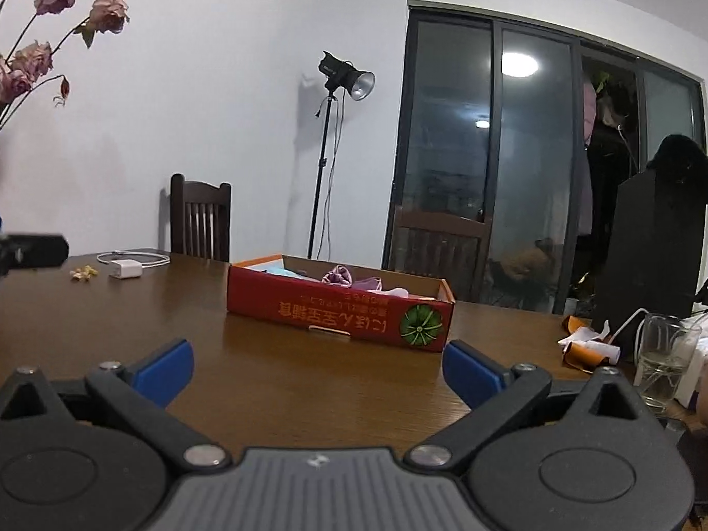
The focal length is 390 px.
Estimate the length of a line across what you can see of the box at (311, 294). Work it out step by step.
True span ≈ 32.3 cm
Endpoints: (228, 280), (451, 318)
Apparent span = √((451 − 228)² + (318 − 280)²) = 226 px
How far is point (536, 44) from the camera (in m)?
1.975
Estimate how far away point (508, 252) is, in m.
2.194
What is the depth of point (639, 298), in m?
0.464
